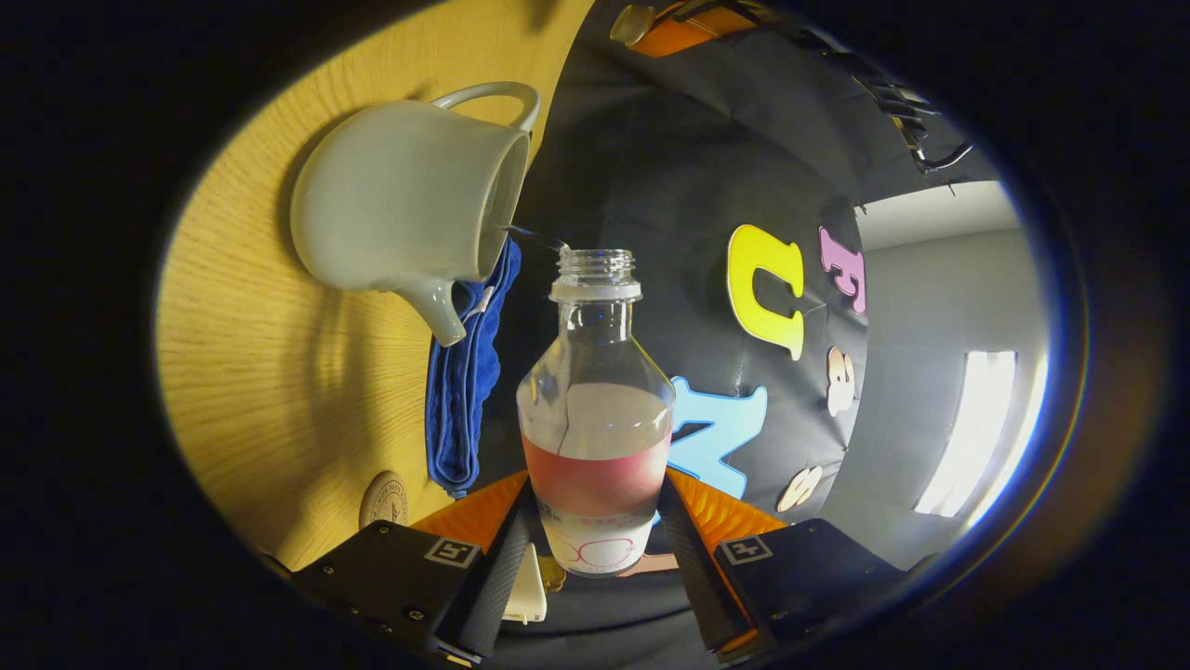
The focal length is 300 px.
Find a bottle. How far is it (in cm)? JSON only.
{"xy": [592, 392], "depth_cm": 9.0}
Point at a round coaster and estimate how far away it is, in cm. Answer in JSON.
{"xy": [386, 503], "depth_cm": 13.9}
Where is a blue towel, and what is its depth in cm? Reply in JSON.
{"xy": [465, 364], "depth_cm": 26.5}
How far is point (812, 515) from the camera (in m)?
0.786
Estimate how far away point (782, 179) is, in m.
0.728
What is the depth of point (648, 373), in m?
0.098
